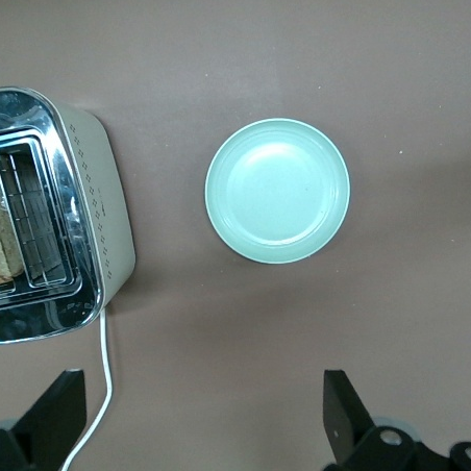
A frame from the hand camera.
Toward the plate at (277,189): must the toaster at (42,152) shift left or right in the frame?
1) left 2) right
2
quick depth q: does the plate at (277,189) need to go farther from the cam or closer to the cam to get to the toaster at (42,152)?
1) farther 2) closer
2
Does the plate at (277,189) have a width above 300 millimetres?
1) Yes 2) No
2
